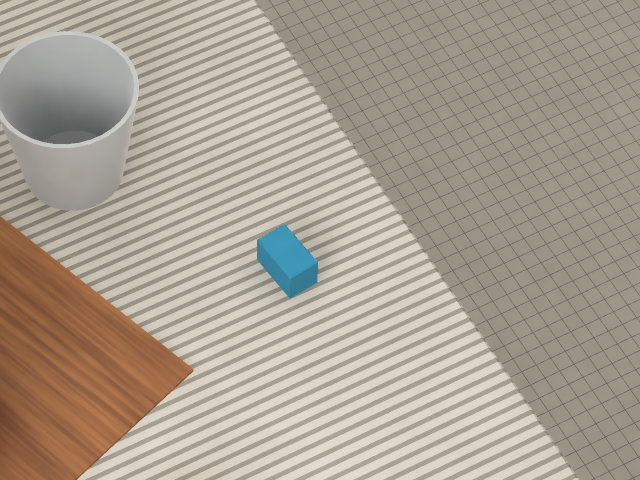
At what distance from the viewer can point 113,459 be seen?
1479 millimetres

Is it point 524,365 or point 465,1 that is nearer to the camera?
point 524,365

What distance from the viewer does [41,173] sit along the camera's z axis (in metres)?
1.54

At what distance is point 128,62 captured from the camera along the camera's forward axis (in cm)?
153.7

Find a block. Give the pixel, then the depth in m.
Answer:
[287, 261], 1.531 m

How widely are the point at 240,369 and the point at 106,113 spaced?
0.20 metres

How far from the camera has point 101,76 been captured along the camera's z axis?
156.8 centimetres

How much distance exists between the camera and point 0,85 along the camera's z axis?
5.026ft

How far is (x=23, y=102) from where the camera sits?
156.8cm

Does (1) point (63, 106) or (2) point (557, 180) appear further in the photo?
(2) point (557, 180)

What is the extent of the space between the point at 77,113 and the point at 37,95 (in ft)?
0.11

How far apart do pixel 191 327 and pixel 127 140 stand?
0.12 m

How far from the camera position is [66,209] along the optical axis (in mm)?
1578

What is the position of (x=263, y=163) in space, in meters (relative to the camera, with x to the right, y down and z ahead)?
(-0.037, -0.050, 1.603)

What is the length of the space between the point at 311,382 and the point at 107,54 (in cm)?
24.5

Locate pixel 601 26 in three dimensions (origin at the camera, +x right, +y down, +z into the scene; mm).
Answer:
(321, -243, 2799)

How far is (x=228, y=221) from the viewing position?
1.58 meters
